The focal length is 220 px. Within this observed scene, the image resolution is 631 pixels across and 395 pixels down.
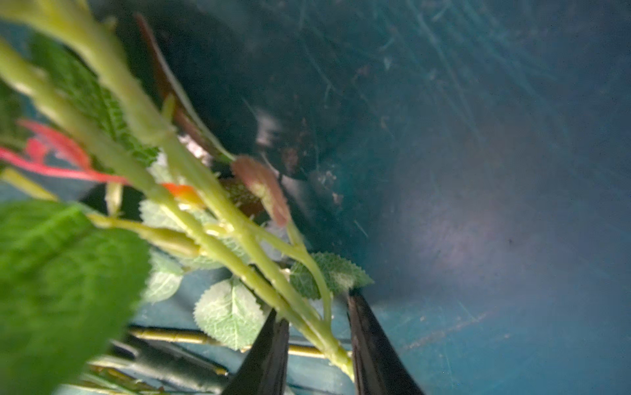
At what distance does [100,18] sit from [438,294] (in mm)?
137

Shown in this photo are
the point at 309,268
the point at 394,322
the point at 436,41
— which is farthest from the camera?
the point at 394,322

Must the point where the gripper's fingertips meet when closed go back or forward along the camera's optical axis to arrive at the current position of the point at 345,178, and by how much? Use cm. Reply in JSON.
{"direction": "back", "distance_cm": 2.4}

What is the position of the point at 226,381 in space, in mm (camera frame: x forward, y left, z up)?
(129, 51, -105)

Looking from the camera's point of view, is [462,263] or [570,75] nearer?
[570,75]

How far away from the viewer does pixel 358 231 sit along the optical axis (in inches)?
3.14

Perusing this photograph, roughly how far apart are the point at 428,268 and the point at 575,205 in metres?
0.048

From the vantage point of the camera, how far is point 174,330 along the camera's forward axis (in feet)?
0.371

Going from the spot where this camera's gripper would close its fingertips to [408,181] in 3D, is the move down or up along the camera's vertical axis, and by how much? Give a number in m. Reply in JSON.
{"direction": "up", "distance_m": 0.053}

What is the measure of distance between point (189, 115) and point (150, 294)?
0.082 metres

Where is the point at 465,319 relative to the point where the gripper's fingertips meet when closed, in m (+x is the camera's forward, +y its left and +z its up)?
(0.001, -0.065, -0.002)

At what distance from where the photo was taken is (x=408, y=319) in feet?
0.325

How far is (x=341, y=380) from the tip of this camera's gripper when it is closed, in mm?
56

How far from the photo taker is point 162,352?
119mm

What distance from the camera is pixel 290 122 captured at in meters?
0.065

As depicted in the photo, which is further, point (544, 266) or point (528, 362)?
point (528, 362)

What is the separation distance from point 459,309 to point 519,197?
51mm

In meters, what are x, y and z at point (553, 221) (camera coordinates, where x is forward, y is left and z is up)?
(0.073, -0.079, -0.010)

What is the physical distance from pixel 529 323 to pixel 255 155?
12.9cm

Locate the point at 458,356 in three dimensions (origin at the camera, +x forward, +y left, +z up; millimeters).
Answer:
(108, -71, -76)

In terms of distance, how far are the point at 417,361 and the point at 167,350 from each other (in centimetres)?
13.3

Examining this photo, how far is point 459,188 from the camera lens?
0.230 ft

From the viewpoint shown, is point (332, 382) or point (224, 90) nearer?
point (224, 90)

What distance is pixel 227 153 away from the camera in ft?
0.214

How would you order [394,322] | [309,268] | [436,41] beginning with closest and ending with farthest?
[436,41], [309,268], [394,322]

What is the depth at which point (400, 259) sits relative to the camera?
8.4cm

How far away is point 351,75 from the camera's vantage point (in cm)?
5.8
